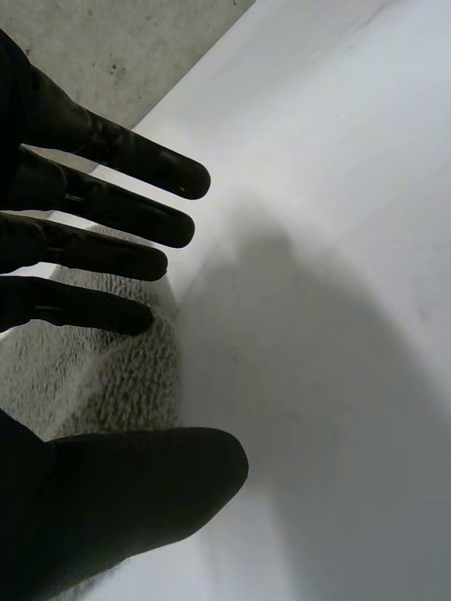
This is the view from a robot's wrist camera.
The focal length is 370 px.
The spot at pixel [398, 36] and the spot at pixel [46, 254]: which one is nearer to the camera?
the spot at pixel [46, 254]
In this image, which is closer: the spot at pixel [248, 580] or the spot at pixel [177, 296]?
the spot at pixel [248, 580]
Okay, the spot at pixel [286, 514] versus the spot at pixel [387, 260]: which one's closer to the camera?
the spot at pixel [286, 514]
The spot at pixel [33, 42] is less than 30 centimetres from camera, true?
no
